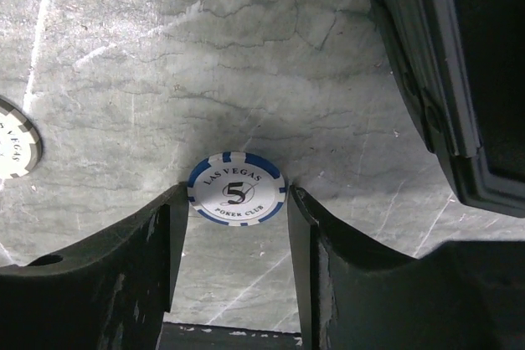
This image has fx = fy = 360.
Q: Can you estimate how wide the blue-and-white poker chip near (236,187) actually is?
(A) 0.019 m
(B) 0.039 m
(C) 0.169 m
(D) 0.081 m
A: B
